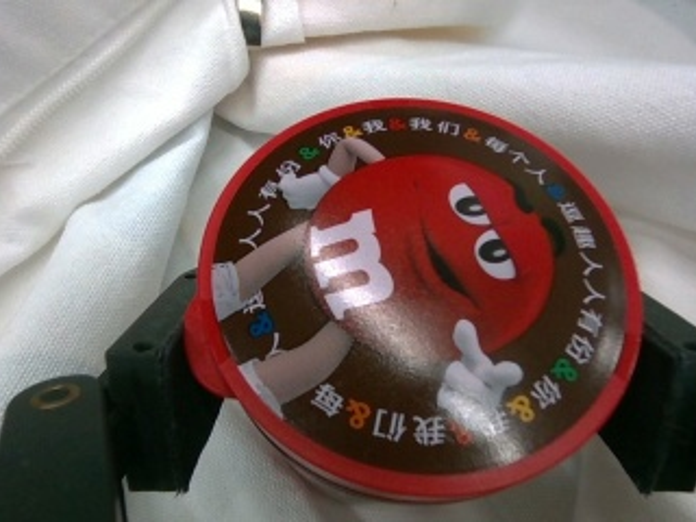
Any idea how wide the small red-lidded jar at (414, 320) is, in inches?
2.5in.
